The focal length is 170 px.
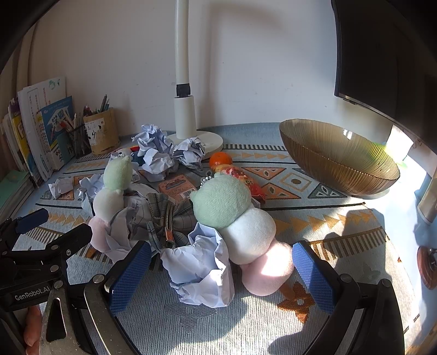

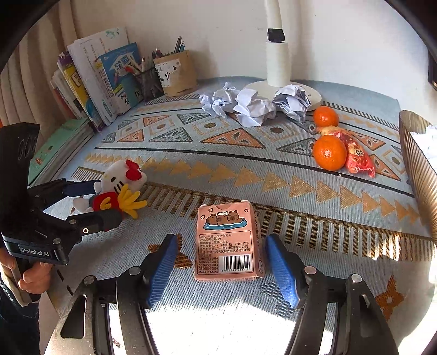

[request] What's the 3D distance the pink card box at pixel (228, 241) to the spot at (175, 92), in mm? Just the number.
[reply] 402
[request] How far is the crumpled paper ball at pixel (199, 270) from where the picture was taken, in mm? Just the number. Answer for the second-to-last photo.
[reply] 103
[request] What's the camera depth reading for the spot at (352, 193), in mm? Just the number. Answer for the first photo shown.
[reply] 205
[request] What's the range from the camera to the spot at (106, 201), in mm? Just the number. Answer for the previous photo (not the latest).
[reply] 152
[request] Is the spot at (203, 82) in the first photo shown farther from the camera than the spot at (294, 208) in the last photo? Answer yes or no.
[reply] yes
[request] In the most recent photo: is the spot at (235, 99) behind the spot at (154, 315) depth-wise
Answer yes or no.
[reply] yes
